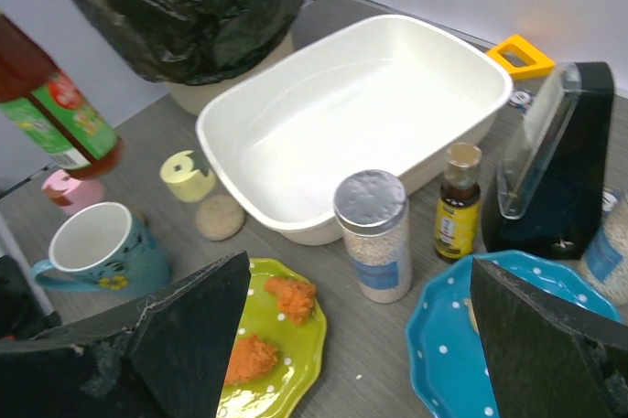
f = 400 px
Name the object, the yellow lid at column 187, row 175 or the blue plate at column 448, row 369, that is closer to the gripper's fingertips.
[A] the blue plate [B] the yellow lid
[A]
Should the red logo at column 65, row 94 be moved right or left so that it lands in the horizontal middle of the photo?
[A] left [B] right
[B]
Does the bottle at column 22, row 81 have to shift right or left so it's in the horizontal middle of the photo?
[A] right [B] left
[A]
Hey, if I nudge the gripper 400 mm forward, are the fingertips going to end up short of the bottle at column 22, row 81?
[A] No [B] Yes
[A]
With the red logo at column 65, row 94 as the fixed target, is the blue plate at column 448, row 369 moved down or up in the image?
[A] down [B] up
[B]
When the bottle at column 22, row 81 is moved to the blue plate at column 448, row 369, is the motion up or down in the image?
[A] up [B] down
[B]
